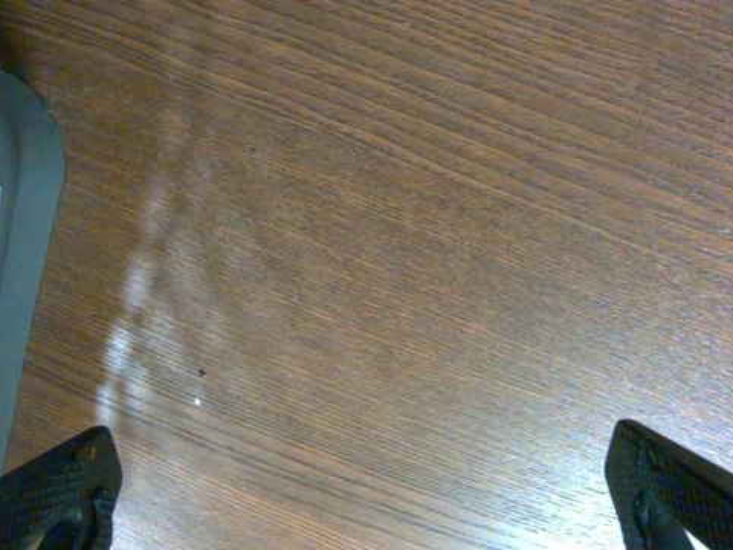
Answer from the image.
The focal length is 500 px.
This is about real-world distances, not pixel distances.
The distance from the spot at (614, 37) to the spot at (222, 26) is 6.0 inches.
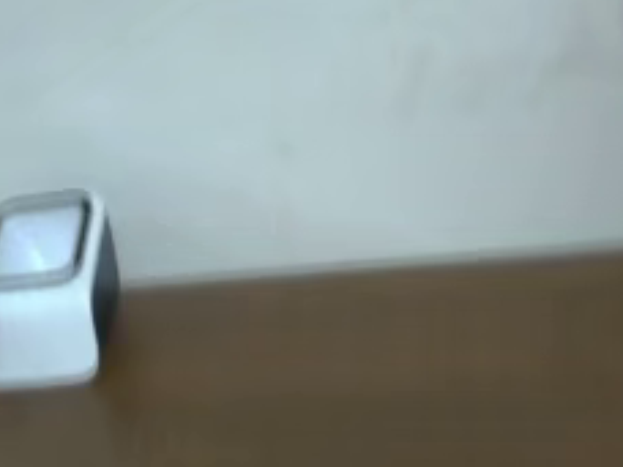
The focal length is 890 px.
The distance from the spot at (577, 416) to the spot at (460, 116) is 9.1 inches.
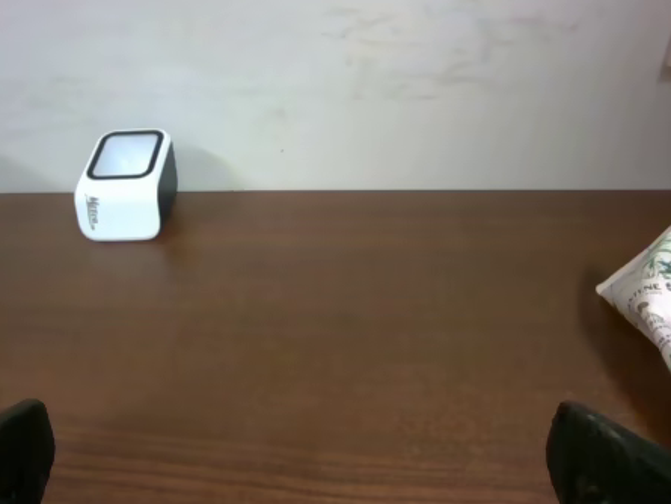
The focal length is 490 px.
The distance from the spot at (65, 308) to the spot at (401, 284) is 11.6 inches.
